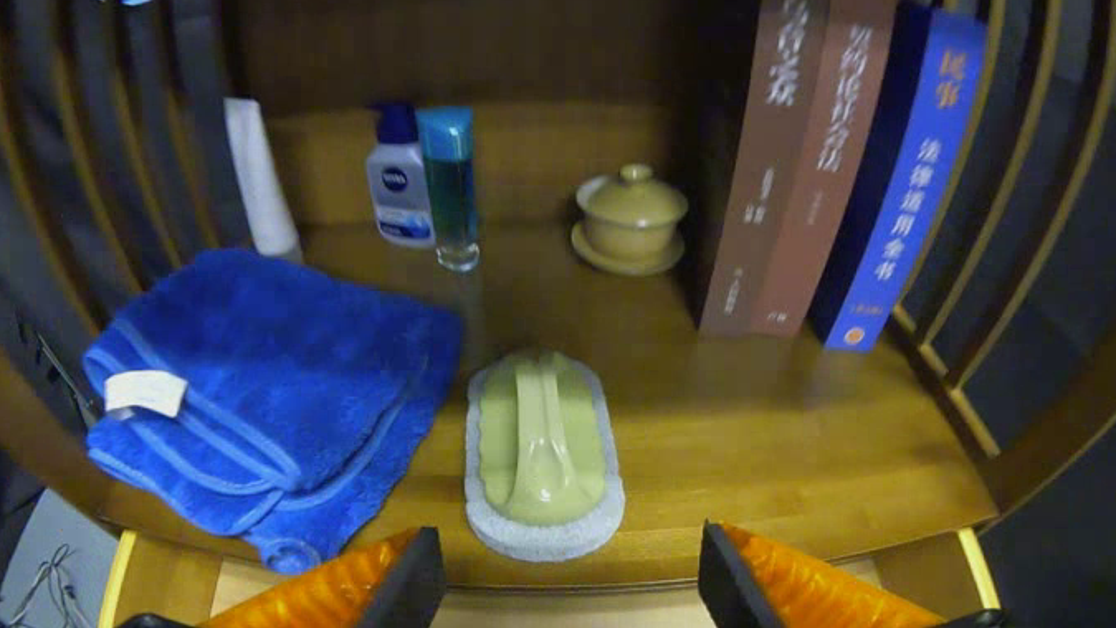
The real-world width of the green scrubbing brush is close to 7.0 centimetres.
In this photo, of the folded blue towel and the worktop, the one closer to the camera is the folded blue towel.
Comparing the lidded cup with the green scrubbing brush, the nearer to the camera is the green scrubbing brush.
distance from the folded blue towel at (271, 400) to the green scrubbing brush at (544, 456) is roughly 13.1 centimetres
